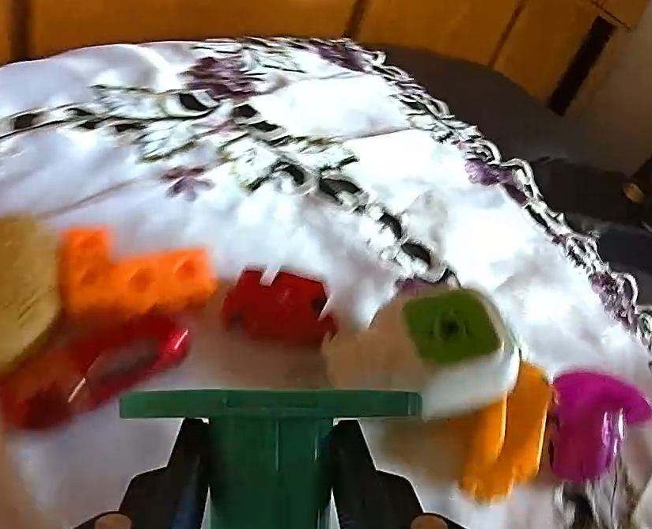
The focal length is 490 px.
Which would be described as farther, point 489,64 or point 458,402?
point 489,64

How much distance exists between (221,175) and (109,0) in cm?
24.0

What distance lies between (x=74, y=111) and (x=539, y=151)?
431mm

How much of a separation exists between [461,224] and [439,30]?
481 mm

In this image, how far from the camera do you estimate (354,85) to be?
1.328 feet

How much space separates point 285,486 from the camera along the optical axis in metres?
0.091

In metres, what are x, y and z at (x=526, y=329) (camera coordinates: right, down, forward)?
(0.118, 0.035, 0.266)

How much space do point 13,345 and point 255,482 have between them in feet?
0.352

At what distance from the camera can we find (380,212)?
29.2 cm

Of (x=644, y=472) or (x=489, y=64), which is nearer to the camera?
(x=644, y=472)

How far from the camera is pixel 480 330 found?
180mm

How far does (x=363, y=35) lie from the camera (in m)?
0.579

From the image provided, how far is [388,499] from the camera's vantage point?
0.081m

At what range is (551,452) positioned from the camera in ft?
0.674

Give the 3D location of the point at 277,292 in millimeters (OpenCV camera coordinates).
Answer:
(-21, 12, 206)

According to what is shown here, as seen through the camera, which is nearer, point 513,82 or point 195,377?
point 195,377

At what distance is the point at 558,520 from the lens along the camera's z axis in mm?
183

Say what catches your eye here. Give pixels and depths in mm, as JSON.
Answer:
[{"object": "orange block", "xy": [134, 270], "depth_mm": 182}, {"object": "magenta spool", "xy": [588, 426], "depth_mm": 190}, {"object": "white-and-green box", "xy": [452, 347], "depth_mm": 176}, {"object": "red block", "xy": [278, 306], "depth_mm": 202}, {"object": "red car", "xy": [92, 371], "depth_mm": 145}]
